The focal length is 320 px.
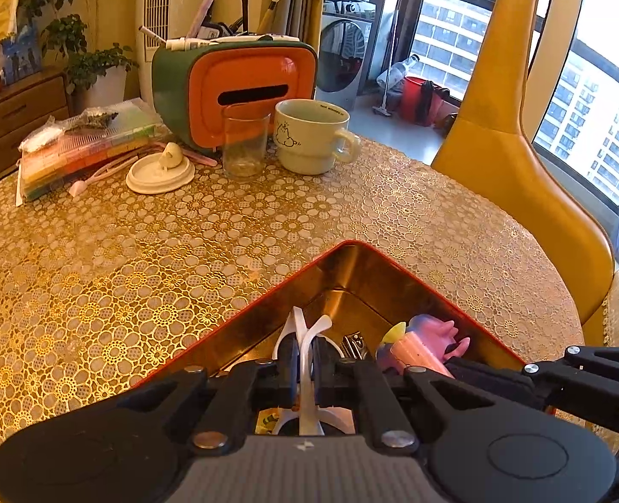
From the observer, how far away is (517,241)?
0.365 m

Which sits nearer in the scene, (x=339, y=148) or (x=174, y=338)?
(x=174, y=338)

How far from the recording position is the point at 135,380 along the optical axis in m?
0.180

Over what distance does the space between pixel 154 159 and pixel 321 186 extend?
0.215m

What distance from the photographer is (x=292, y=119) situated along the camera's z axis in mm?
329

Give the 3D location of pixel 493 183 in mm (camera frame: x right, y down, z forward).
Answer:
(483, -185, 732)

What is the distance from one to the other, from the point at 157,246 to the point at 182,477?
25.7cm

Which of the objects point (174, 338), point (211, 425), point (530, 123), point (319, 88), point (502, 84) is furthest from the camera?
point (319, 88)

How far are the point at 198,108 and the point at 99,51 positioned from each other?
1316mm

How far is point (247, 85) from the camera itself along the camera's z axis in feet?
1.115

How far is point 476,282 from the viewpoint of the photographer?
0.295m

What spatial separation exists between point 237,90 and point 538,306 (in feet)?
1.388

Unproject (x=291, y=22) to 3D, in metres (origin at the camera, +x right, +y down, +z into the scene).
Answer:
(-0.069, -0.944, 1.067)

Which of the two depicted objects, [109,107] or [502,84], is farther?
[502,84]

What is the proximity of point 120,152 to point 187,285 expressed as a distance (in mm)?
239

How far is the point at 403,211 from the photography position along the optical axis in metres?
0.362

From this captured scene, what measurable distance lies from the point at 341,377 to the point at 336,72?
2003mm

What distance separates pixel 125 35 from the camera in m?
1.108

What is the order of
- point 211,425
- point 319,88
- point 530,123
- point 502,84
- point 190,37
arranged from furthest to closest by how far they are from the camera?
point 319,88 > point 530,123 > point 502,84 > point 190,37 > point 211,425

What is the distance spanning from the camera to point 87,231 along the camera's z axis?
0.270m

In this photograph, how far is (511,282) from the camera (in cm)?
30.5

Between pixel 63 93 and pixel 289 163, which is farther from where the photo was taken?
pixel 63 93

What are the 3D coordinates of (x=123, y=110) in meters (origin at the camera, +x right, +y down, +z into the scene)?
(-0.254, -0.198, 0.356)
